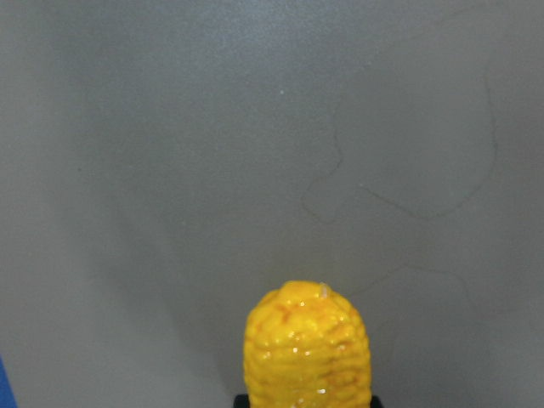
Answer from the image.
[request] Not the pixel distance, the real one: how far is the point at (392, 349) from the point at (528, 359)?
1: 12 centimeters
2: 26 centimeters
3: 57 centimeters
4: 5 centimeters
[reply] 4
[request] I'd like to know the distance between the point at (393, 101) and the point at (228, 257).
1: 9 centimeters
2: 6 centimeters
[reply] 1
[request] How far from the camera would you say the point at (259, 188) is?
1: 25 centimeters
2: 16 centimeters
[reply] 2
